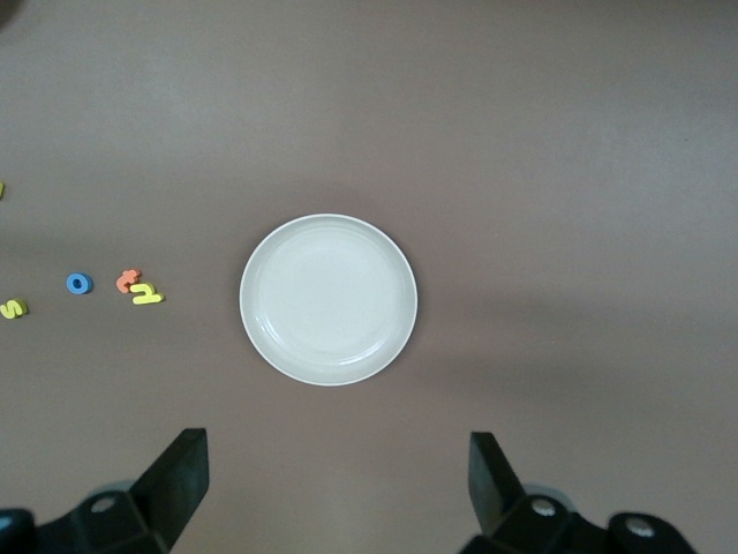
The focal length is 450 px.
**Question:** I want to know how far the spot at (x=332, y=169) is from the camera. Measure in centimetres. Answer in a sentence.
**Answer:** The spot at (x=332, y=169) sits about 49.5 cm away.

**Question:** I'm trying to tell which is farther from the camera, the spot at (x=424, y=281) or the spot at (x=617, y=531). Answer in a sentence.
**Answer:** I think the spot at (x=424, y=281).

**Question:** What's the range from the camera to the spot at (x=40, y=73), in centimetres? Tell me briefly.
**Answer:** 47.9 cm, roughly.

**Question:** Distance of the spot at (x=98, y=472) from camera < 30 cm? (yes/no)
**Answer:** no

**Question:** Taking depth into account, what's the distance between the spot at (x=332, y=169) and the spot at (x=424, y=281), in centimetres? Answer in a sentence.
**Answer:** The distance is about 16.4 cm.

